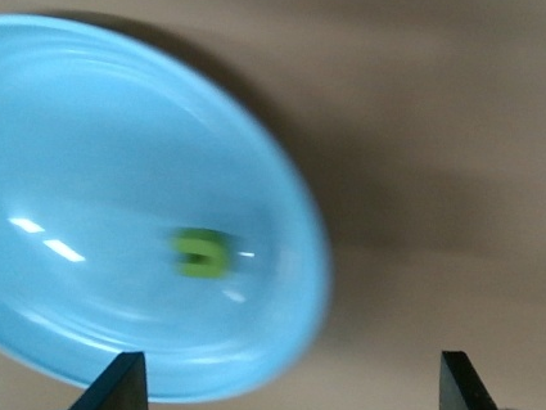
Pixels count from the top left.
From fingertips to the blue plate at (107, 207), what's the distance? 0.113 m
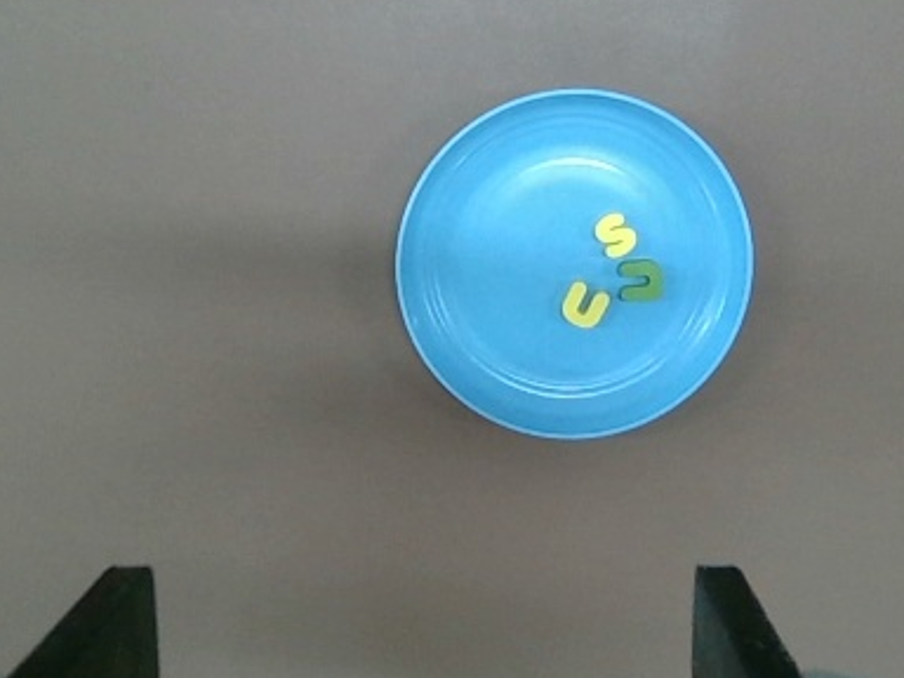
From fingertips to the blue plate at (575, 255), what's the distance? 0.366 m
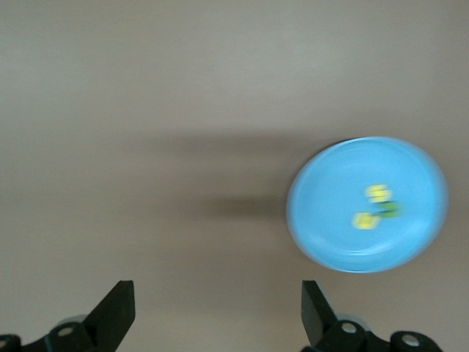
From fingertips to the blue plate at (367, 202), what's the distance? 0.307 m
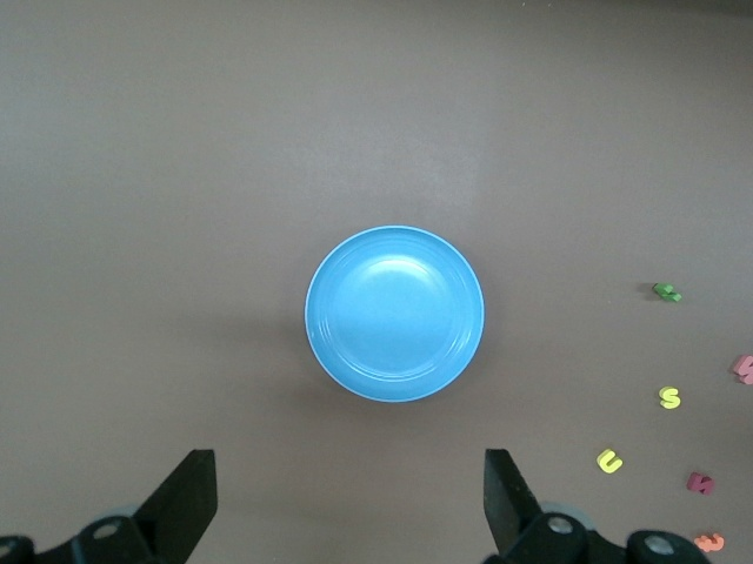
From fingertips to the blue plate at (393, 300), what's the distance? 0.358 m
